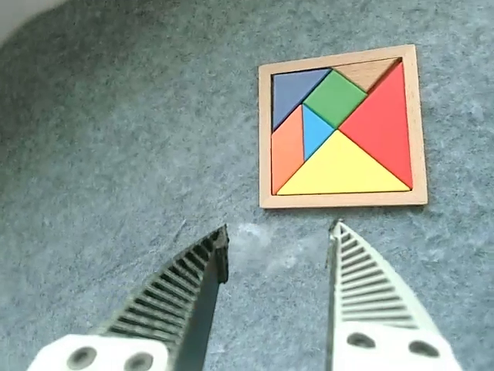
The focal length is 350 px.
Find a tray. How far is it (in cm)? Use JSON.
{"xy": [343, 199], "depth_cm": 25.6}
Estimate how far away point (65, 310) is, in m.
0.321
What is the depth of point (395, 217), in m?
0.252
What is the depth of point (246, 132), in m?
0.296
